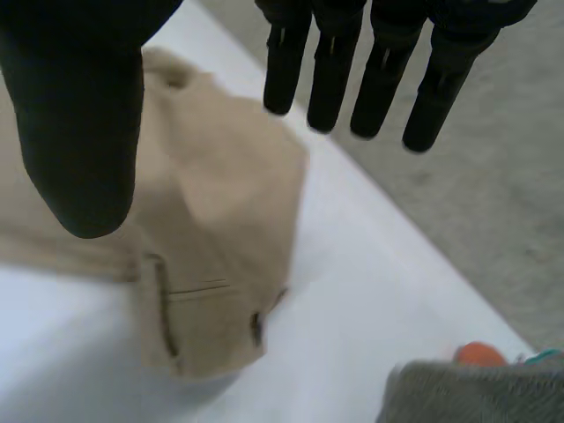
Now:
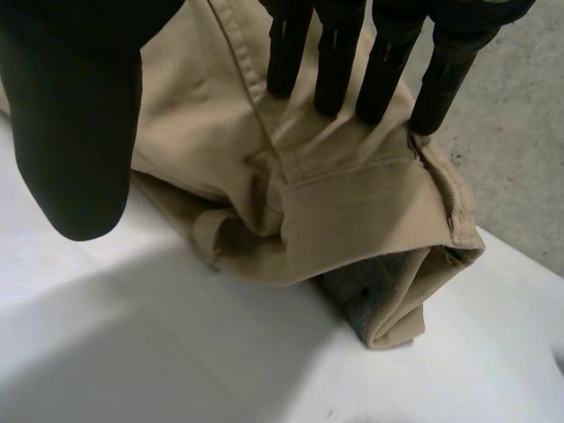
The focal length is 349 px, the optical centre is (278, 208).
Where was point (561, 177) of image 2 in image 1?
[506, 215]
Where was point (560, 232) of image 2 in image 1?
[492, 261]
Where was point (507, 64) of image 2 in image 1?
[486, 102]
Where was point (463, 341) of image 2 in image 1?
[312, 348]
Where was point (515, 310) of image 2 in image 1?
[388, 328]
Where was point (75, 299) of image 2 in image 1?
[35, 291]
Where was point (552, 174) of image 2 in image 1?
[499, 211]
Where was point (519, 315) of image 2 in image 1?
[390, 332]
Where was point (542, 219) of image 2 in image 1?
[481, 247]
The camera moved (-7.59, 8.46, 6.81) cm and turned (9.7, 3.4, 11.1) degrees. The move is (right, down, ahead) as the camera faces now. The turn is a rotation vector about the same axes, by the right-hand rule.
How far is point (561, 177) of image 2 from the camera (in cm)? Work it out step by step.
Match in image 1: (506, 215)
Lens distortion: small
With the camera's turn undone = (506, 215) rotated by (-9.7, -3.4, -11.1) degrees = (482, 232)
Parallax in x = 482 − 561 = -79 px
Pixels from centre = 482 − 278 = 204 px
Depth = (focal length × move right − pixels from centre × move ahead) / parallax = (349 × (-7.59) − 204 × 6.81) / (-79) = (-2648.91 − 1389.24) / (-79) = -4038.15 / (-79) = 51.1 cm
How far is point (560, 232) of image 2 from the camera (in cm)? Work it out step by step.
Match in image 1: (492, 261)
Lens distortion: small
With the camera's turn undone = (492, 261) rotated by (-9.7, -3.4, -11.1) degrees = (482, 279)
Parallax in x = 482 − 560 = -78 px
Pixels from centre = 482 − 278 = 204 px
Depth = (focal length × move right − pixels from centre × move ahead) / parallax = (349 × (-7.59) − 204 × 6.81) / (-78) = (-2648.91 − 1389.24) / (-78) = -4038.15 / (-78) = 51.8 cm
